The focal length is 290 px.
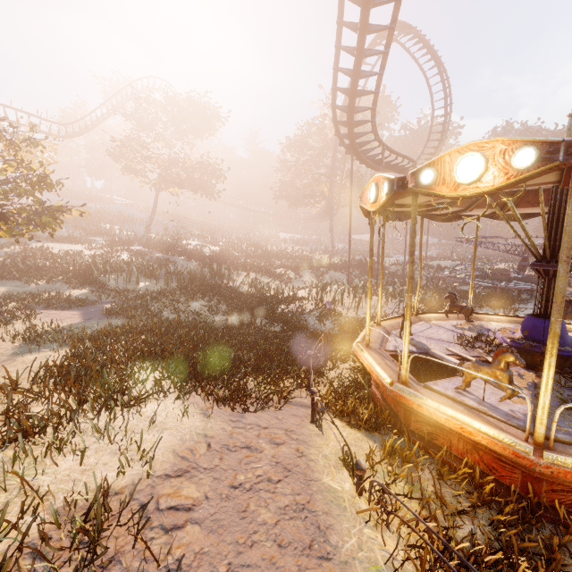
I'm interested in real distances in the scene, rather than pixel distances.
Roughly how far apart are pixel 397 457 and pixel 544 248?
17.6 ft

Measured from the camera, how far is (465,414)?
4.18 m

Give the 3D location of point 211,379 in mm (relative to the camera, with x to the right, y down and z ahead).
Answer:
(-1591, 1991, 6098)

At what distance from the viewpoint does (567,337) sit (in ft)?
19.6

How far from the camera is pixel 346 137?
16281 mm

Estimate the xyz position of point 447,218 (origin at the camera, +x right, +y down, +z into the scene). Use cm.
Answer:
(541, -226, 959)

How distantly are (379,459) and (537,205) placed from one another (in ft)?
25.0

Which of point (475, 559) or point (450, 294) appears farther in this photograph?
point (450, 294)

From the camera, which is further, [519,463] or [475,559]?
[519,463]

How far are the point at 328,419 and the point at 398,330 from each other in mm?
3751

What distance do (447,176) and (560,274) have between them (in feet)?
5.89

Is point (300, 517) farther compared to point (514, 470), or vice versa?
point (514, 470)

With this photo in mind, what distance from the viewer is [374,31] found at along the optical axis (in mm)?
11055

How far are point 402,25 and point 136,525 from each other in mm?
37039

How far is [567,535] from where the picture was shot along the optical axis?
127 inches

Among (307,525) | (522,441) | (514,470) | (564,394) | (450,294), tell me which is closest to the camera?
(307,525)

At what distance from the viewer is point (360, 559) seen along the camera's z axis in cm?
303

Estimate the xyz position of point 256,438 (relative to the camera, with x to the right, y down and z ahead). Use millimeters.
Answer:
(-494, 2589, 4859)

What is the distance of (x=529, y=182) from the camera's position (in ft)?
13.1

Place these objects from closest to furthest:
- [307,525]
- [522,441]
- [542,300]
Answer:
[307,525] < [522,441] < [542,300]

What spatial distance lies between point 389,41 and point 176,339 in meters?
14.2

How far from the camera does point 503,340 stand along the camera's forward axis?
6.38 m

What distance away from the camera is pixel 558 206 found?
5781 mm
